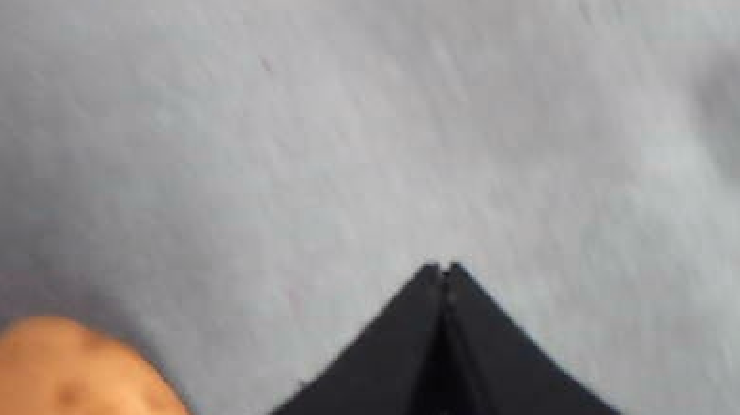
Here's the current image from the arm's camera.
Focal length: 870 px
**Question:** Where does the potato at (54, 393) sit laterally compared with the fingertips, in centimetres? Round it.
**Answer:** 12cm to the left

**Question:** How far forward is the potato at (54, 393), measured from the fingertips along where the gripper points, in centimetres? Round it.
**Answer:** 11cm

